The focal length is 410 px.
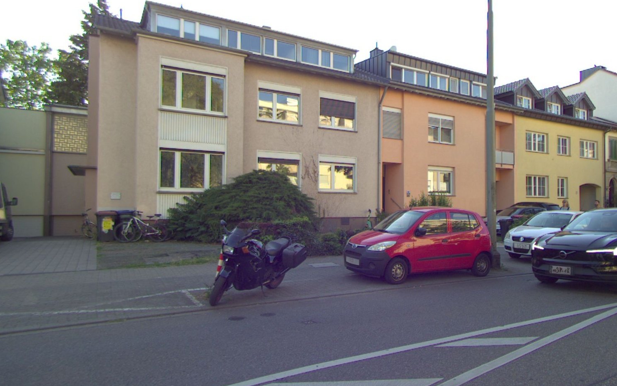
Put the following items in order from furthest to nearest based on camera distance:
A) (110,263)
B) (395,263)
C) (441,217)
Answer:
(110,263), (441,217), (395,263)

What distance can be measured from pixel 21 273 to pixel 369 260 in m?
6.90

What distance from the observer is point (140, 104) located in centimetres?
1598

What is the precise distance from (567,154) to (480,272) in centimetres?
2655

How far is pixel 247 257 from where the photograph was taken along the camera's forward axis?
274 inches

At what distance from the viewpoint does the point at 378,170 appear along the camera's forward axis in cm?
2205

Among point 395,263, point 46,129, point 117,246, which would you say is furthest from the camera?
point 46,129

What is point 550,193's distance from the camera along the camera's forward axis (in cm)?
2887

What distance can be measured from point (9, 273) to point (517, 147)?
28.0m

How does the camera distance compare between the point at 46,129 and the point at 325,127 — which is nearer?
the point at 325,127

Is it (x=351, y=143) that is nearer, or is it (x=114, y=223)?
(x=114, y=223)

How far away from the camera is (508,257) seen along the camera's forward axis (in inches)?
468

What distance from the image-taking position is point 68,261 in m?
10.2

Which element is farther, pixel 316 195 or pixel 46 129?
pixel 46 129

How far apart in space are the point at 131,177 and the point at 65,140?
1208 centimetres

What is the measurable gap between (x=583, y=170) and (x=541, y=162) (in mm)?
5475

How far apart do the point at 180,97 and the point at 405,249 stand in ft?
47.4

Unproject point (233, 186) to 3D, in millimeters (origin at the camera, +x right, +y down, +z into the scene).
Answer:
(-2909, -230, 16332)

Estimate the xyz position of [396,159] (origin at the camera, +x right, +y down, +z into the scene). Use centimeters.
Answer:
(498, -183, 2279)

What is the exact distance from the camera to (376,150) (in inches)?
869

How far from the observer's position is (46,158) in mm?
24769

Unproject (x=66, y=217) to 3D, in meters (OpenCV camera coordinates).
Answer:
(-14.51, 1.44, 25.71)

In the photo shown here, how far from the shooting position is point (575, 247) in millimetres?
7686
